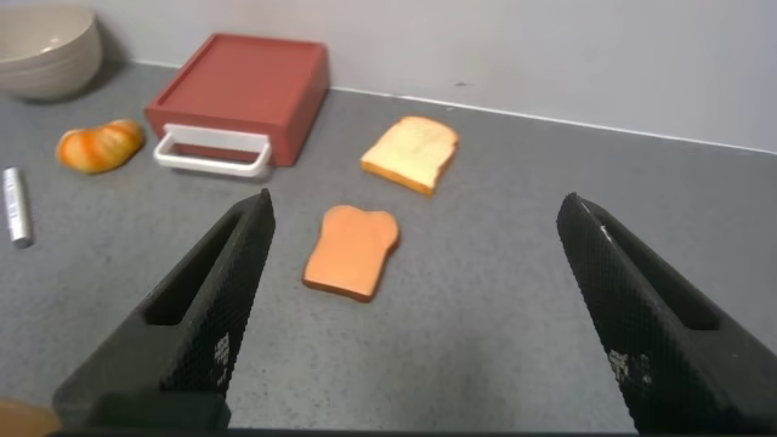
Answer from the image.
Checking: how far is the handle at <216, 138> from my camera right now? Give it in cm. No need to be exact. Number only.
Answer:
53
